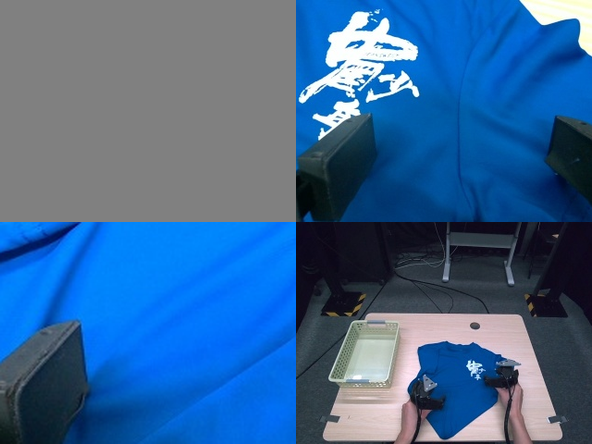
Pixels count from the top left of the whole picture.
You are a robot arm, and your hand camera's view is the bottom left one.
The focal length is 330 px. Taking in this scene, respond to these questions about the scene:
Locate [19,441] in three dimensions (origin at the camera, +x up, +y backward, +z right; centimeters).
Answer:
(-2.1, -6.9, -2.5)

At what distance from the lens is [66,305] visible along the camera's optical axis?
6.06 inches

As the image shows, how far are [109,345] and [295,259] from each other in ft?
0.318

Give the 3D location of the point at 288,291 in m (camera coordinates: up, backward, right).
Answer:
(0.019, -0.148, 0.066)

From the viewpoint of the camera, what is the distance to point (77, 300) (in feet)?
0.508

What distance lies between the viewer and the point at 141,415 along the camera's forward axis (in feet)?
0.406

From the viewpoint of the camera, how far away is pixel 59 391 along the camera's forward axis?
0.279 ft

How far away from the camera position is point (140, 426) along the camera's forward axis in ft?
0.401

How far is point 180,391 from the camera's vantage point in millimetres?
127

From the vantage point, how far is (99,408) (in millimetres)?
126

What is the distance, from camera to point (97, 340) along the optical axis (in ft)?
0.475

